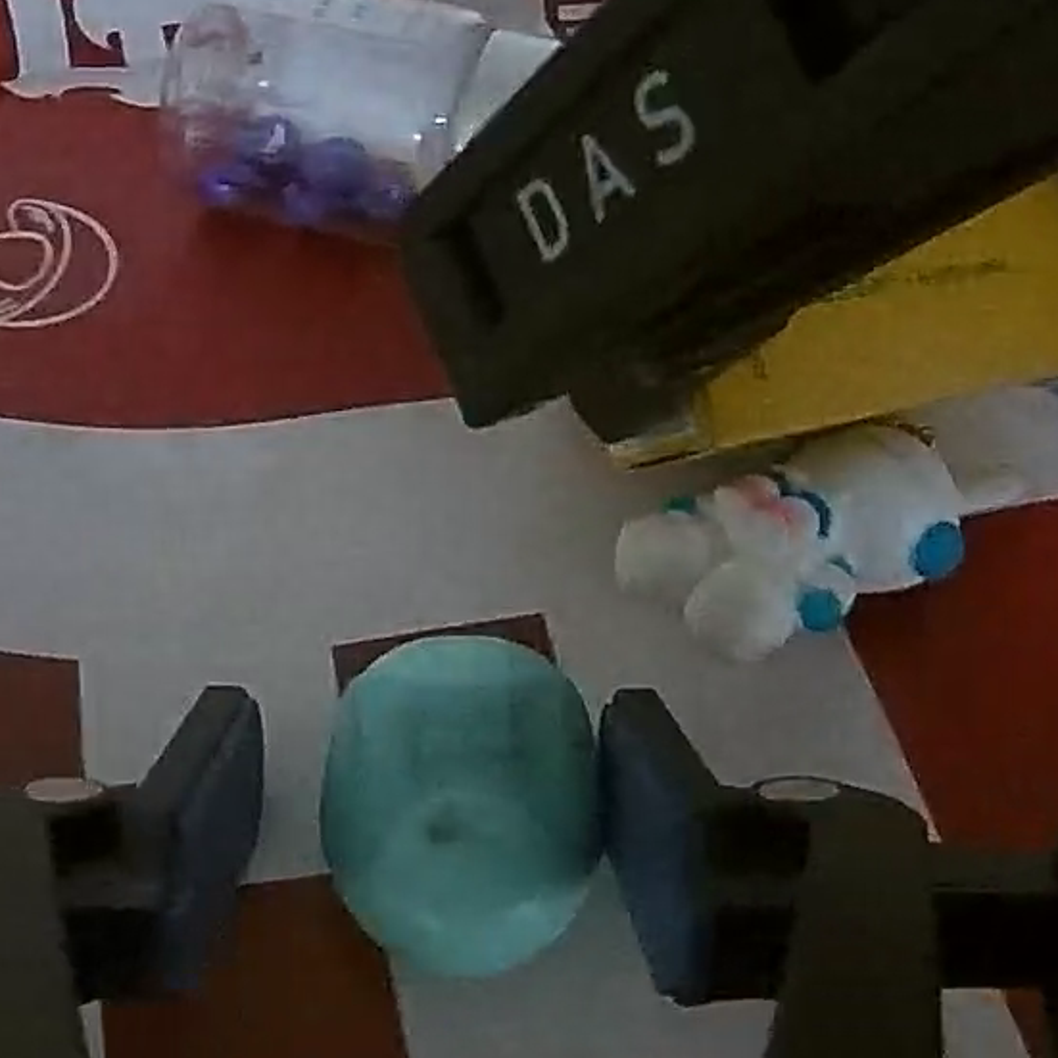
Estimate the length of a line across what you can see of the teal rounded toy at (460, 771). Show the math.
Physical span ~ 3.6 cm
Edges: (460, 634), (460, 978)
Apparent span = 978 - 634 = 344 px
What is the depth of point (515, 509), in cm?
20.0
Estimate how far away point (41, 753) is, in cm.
16.1
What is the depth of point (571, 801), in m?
0.136
